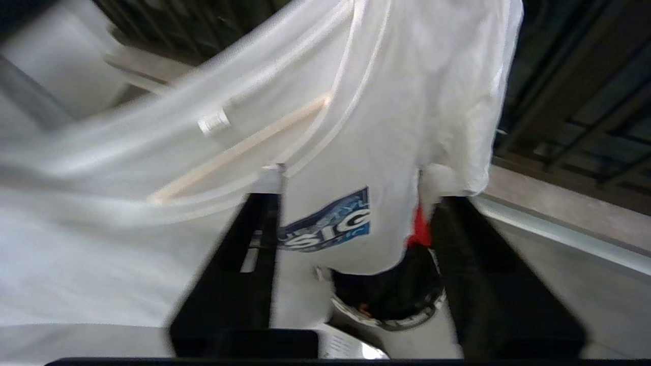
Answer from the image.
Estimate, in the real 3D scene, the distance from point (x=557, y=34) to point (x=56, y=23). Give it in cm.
As the crow flies, point (x=557, y=34) to point (x=56, y=23) is 155.8 centimetres.

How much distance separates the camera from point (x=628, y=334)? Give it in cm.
The range from the camera to point (x=628, y=334) is 97.6 centimetres.

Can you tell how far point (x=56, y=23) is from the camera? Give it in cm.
Point (x=56, y=23) appears at a camera distance of 119.2 centimetres.

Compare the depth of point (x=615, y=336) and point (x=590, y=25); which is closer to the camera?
Comparing point (x=615, y=336) with point (x=590, y=25), the nearer to the camera is point (x=590, y=25).

